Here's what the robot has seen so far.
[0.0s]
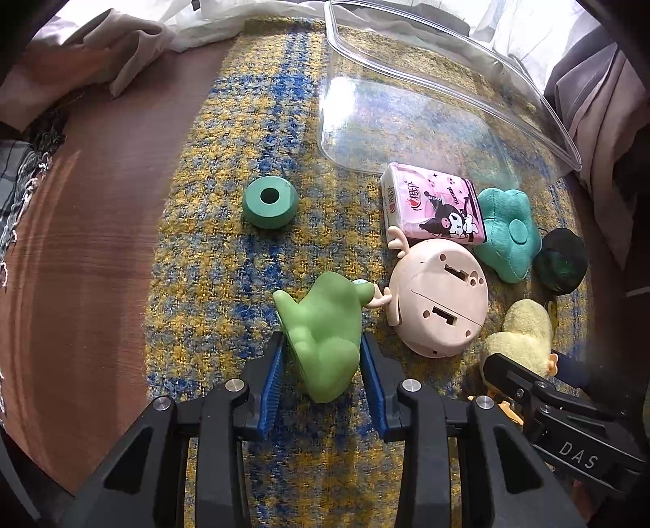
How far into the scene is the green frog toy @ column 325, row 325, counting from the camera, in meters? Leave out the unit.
0.092

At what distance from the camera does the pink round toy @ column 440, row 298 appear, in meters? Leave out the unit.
0.120

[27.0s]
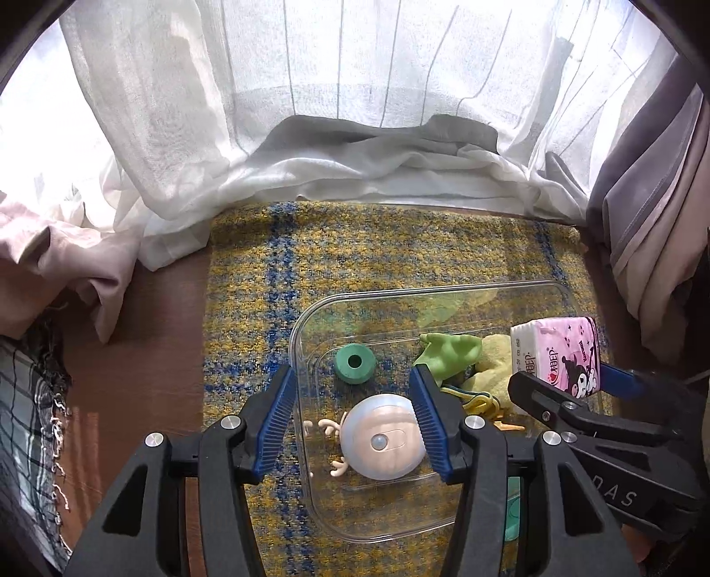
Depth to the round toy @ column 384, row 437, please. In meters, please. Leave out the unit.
0.175

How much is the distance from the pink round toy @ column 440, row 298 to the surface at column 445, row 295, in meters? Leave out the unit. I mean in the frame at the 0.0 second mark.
0.003

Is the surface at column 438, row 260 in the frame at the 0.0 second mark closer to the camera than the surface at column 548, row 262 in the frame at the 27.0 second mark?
yes

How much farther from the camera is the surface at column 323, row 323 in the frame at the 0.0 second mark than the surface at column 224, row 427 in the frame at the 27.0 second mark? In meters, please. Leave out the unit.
0.021

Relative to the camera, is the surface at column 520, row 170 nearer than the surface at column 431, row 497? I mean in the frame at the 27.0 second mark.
no

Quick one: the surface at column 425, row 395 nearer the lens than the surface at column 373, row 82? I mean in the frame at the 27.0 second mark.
yes

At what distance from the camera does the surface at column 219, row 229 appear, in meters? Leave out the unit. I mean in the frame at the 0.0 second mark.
0.140

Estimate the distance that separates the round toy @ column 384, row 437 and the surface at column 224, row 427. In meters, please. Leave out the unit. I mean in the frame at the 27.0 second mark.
0.134

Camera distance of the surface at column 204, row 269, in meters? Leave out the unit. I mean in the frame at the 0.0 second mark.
0.133

